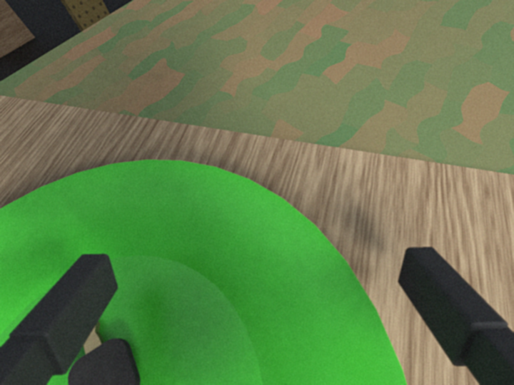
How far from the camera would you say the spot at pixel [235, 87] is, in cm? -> 17.2 centimeters.
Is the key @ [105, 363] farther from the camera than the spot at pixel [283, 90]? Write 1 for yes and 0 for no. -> 0
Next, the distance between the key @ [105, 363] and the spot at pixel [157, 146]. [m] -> 0.102 meters.
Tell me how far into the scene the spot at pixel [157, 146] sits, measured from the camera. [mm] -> 153 millimeters.
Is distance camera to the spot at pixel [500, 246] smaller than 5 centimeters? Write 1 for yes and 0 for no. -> 0
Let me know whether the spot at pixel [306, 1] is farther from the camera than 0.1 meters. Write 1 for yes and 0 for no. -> 1
